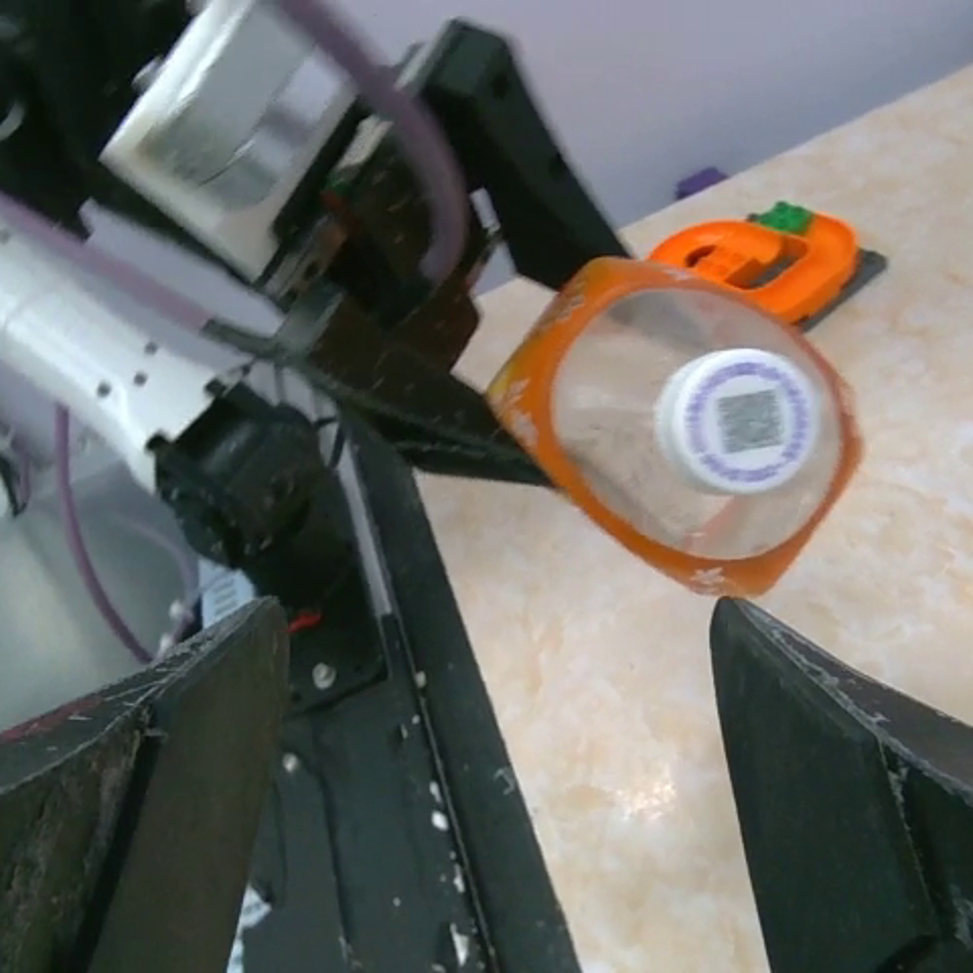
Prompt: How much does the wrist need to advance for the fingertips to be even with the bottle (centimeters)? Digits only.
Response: 5

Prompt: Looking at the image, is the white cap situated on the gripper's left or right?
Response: right

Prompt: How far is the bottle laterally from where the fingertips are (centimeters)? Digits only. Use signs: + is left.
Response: -3

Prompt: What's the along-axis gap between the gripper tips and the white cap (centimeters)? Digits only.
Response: 4

